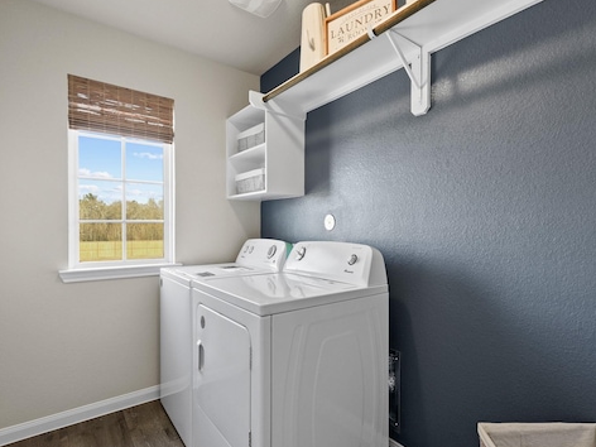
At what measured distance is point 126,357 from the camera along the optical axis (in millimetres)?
2328

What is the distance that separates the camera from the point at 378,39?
4.69ft

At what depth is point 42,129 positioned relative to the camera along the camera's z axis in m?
2.11

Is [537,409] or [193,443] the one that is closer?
[537,409]

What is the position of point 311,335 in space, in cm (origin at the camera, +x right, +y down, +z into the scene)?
(6, 42, 127)

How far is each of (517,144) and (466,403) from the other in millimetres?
1039

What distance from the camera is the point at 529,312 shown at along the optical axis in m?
1.12

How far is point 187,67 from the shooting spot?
255 centimetres

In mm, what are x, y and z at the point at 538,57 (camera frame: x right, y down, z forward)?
(841, -579, 1110)

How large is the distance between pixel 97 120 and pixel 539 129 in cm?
236

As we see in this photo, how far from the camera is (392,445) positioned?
5.32 feet

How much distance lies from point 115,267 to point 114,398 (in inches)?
32.3

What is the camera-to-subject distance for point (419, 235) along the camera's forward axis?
1.52 meters

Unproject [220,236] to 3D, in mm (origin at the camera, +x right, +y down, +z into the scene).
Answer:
(-562, 104, 2660)

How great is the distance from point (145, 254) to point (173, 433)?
113 centimetres

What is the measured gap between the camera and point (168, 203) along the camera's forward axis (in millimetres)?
2528

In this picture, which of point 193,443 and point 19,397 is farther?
point 19,397

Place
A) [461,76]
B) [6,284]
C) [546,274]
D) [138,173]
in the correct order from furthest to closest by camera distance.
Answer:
[138,173] > [6,284] > [461,76] > [546,274]

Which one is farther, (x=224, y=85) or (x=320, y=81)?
(x=224, y=85)

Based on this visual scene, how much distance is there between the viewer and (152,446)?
6.19 ft

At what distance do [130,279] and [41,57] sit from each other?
1.35m

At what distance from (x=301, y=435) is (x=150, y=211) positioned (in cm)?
182

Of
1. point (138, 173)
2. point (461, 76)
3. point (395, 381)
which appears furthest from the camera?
point (138, 173)
